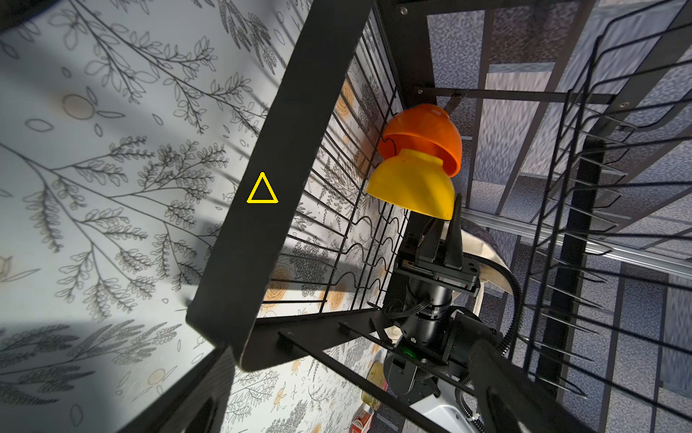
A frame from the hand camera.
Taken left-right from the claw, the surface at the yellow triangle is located 5.0 cm to the left.
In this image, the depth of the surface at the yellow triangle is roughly 13.9 cm.
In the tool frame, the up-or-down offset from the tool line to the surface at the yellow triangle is 3.8 cm up.
